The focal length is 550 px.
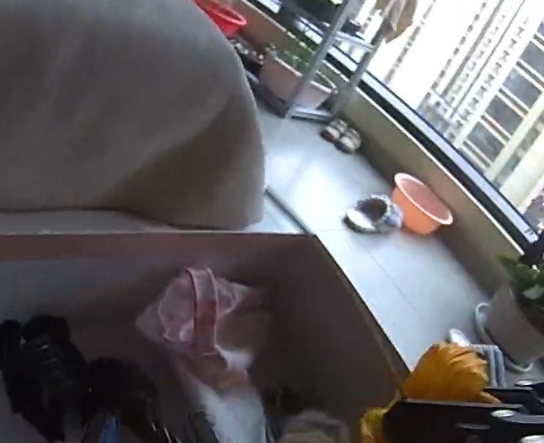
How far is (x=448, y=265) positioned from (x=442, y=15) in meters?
1.077

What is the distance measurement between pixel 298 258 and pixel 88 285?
118mm

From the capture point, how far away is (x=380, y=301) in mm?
1509

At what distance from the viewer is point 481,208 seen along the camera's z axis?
6.419 feet

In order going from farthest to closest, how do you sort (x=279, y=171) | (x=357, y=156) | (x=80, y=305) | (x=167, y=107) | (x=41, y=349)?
(x=357, y=156) → (x=279, y=171) → (x=167, y=107) → (x=80, y=305) → (x=41, y=349)

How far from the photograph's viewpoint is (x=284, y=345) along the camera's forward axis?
309 millimetres

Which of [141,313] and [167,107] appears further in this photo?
[167,107]

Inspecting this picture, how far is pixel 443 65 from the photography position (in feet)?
7.351

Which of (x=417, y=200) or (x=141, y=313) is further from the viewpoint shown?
(x=417, y=200)

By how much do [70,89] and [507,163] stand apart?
218.3 centimetres

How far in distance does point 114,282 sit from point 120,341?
0.032 m

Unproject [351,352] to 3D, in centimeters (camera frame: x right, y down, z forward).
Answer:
(4.2, 6.6, 28.1)

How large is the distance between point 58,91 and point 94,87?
0.019 meters

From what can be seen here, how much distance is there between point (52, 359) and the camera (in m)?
0.212

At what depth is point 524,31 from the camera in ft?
6.623

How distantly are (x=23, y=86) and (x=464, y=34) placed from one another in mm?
2264

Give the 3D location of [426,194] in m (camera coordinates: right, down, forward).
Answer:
(0.583, -0.109, 2.038)

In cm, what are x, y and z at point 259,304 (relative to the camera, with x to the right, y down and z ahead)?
(-0.6, 4.5, 30.1)

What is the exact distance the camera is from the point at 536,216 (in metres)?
1.941

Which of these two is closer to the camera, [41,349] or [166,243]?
[41,349]

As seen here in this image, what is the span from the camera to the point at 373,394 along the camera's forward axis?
268 millimetres

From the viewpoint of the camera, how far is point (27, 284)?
0.213 m

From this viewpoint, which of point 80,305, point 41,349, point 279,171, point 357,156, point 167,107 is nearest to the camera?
point 41,349
